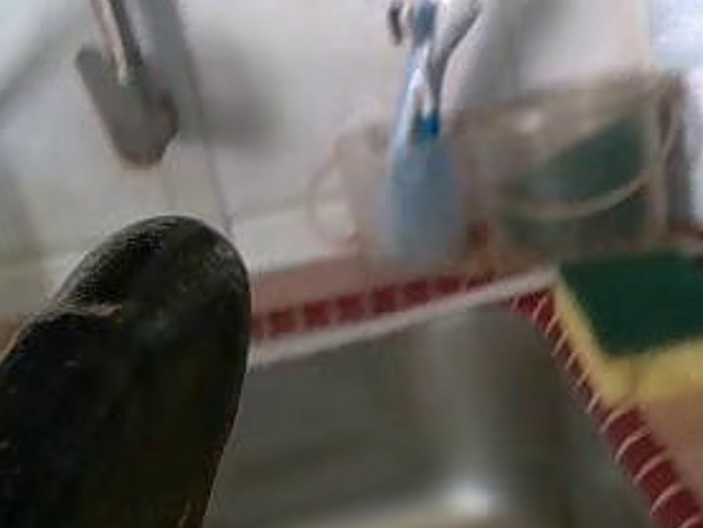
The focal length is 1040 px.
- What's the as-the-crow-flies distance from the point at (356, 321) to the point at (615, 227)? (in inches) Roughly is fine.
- roughly 6 inches
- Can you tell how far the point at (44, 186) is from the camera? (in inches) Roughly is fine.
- roughly 25 inches
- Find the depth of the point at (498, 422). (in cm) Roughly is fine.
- roughly 57 centimeters
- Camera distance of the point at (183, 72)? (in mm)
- roughly 602 millimeters
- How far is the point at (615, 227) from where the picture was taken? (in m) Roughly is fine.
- roughly 0.53 meters
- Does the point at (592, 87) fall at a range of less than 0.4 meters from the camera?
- no
